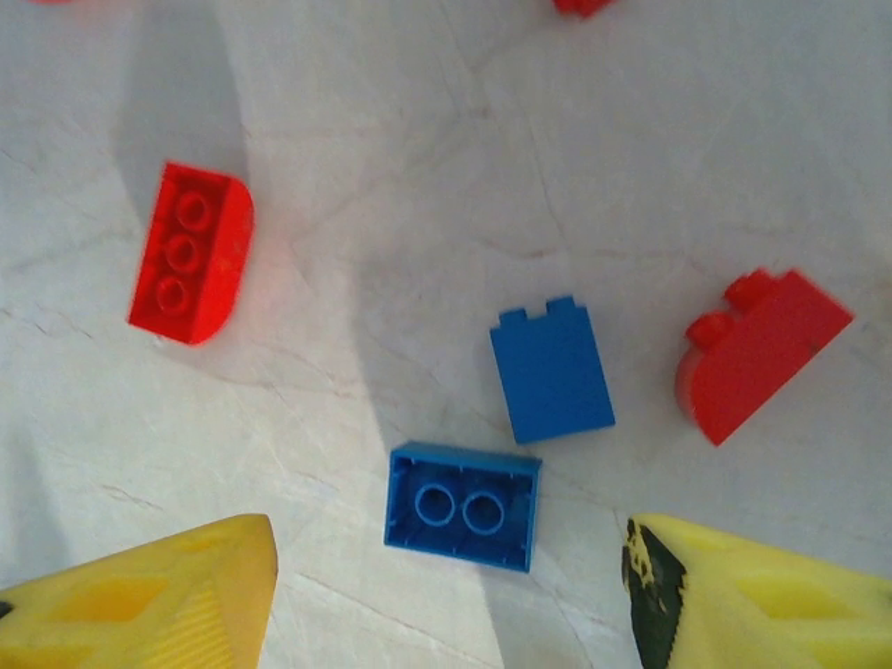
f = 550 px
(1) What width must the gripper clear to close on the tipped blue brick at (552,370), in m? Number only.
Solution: 0.032
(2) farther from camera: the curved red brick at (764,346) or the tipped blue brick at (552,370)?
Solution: tipped blue brick
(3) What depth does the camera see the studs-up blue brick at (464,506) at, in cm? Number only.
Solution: 17.3
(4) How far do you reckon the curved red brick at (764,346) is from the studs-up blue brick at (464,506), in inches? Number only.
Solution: 3.8
